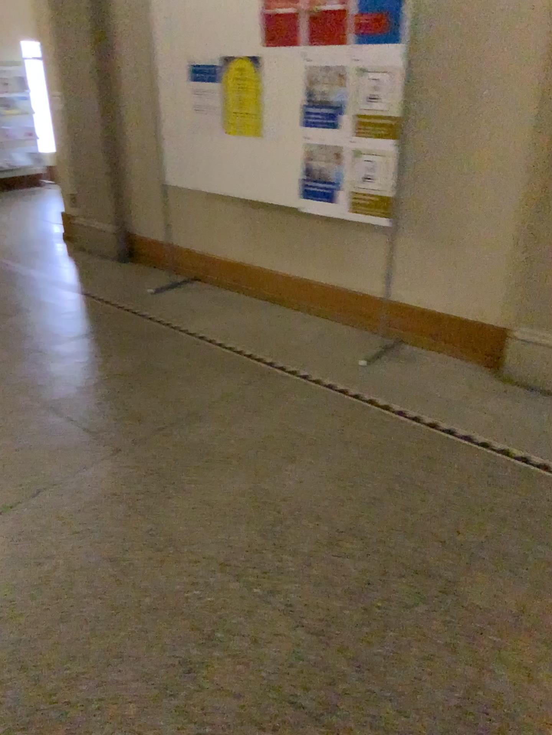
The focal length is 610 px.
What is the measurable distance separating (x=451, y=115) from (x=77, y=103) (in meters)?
3.16

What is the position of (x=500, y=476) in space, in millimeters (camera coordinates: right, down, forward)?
(888, 462, 2400)

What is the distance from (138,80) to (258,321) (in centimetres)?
205

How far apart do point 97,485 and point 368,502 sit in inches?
41.0

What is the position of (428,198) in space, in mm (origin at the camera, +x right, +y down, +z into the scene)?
(828, -872, 3285)

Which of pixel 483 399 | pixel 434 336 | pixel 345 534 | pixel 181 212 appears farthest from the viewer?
pixel 181 212

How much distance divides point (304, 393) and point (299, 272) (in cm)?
128

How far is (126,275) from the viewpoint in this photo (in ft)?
15.8

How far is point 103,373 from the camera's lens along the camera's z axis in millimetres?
3258

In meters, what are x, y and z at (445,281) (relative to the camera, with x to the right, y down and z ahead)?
(0.94, -0.43, 3.37)

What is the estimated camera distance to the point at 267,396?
3.02m

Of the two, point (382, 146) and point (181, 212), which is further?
point (181, 212)

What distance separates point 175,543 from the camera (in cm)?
208

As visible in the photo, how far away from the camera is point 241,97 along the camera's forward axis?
11.7ft

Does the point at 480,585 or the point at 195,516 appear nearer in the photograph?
the point at 480,585

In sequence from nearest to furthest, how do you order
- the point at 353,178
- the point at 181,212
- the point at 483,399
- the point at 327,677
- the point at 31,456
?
the point at 327,677 → the point at 31,456 → the point at 483,399 → the point at 353,178 → the point at 181,212

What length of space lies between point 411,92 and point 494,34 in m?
0.43

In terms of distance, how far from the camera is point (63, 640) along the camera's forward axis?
1.72 metres

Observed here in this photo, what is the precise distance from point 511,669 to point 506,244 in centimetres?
208

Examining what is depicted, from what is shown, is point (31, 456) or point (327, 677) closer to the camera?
point (327, 677)

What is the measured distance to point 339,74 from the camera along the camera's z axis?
3096 mm

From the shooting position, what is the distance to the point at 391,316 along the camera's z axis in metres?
3.68

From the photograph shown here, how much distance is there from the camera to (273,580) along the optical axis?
6.32 ft
